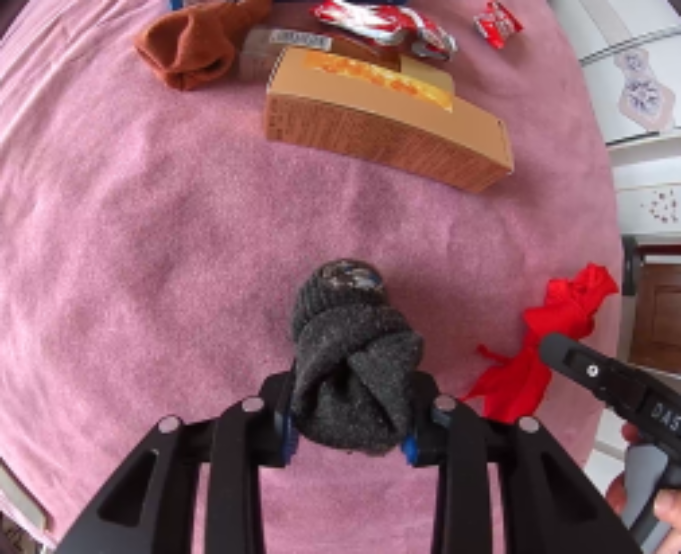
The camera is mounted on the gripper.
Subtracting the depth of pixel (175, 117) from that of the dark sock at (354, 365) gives -3.4 cm.
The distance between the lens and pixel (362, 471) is 14.3 cm.
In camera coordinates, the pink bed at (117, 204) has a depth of 10.5 cm.
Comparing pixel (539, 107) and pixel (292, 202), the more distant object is pixel (539, 107).
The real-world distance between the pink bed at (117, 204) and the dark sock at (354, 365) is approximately 13.3 cm.
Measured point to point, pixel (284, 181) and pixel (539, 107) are 25.5 cm apart.
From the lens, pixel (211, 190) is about 12.0 cm away.
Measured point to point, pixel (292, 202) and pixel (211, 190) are 4.0 cm apart.
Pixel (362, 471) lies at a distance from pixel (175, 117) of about 22.7 cm.
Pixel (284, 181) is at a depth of 12.9 cm.
